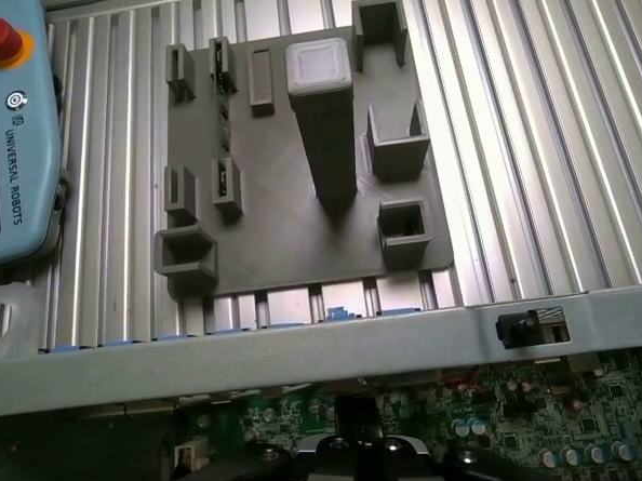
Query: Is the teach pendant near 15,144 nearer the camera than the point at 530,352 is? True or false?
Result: false
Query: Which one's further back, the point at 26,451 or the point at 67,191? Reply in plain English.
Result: The point at 67,191 lies farther out.
